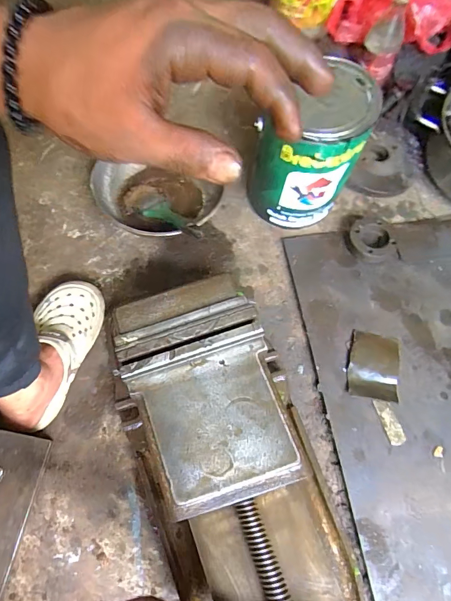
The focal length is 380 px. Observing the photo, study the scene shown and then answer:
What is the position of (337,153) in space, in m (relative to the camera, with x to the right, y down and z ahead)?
(0.149, -0.202, 0.602)

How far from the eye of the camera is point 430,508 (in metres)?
0.565

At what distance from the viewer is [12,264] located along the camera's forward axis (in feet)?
1.153

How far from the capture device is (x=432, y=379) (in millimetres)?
653

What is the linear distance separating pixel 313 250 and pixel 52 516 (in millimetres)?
633

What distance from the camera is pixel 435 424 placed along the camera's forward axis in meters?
0.617

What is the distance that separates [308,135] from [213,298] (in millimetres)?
261

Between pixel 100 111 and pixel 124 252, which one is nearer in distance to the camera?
pixel 100 111

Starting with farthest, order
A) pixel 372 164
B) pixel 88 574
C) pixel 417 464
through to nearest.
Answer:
pixel 372 164
pixel 417 464
pixel 88 574

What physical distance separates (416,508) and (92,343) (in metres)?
0.551

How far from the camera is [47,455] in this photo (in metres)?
0.543

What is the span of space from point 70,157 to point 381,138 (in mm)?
643

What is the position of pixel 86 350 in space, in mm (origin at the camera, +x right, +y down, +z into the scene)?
(-238, 88, 591)

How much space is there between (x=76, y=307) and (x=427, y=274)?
0.620 meters

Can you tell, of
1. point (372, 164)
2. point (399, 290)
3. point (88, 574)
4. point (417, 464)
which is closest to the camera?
point (88, 574)

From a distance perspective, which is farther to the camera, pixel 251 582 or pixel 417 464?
pixel 417 464

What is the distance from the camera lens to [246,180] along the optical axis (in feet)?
2.660

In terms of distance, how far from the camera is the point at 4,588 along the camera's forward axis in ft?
1.521

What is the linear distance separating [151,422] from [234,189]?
1.720 feet

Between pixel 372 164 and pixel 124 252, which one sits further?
pixel 372 164

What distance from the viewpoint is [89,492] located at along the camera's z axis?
531mm

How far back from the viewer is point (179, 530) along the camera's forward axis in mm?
501

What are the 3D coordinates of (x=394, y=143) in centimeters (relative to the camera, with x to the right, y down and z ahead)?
(31.0, -29.4, 83.6)
